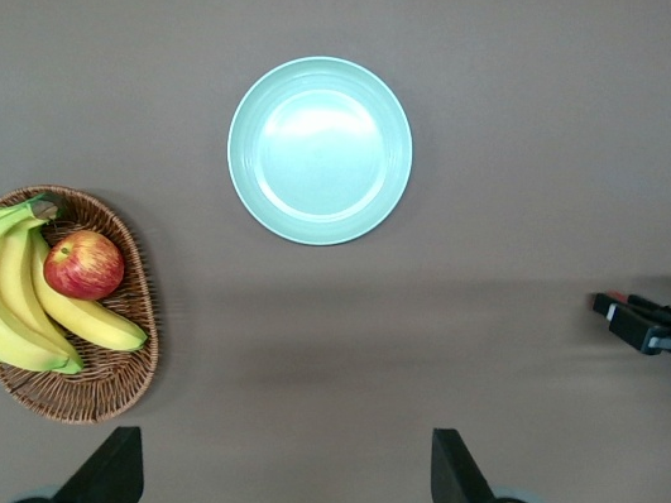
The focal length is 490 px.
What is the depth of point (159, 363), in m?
0.586
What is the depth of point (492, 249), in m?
0.554
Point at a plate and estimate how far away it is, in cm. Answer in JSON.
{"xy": [320, 134], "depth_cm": 53.8}
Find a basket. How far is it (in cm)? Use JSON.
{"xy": [111, 381], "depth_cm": 57.9}
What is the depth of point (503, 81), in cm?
52.8
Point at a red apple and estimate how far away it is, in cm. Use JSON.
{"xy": [84, 267], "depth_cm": 49.9}
